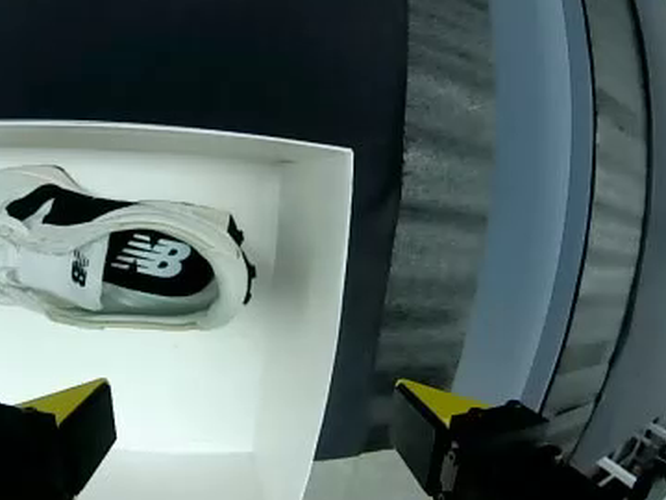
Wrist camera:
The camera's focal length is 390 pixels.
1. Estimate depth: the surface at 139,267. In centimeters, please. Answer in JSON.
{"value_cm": 26.5}
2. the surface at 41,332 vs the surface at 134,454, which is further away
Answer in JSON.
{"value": "surface at 134,454"}
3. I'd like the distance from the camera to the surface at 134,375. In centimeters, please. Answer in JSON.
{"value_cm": 31.4}
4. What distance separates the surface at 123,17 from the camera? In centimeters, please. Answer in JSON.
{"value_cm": 26.0}
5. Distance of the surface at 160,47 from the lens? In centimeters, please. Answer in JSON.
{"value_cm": 27.8}
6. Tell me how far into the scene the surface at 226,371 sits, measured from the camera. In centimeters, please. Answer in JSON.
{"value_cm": 34.5}
